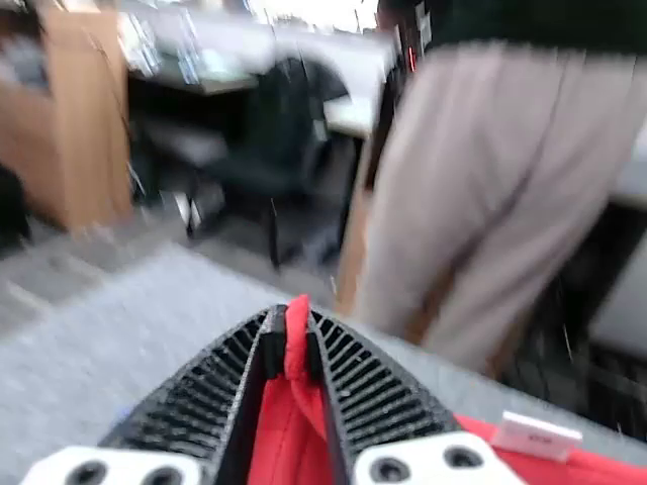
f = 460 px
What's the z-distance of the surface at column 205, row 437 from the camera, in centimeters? Around 8.3 cm.
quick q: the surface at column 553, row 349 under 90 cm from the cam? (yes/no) No.
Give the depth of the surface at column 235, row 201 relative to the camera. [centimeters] Around 201.8 cm.
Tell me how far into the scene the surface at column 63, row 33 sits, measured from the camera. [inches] Around 57.5 in.
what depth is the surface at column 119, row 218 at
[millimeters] Around 1922 mm.
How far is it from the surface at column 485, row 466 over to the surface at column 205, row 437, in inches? Around 1.9 in.
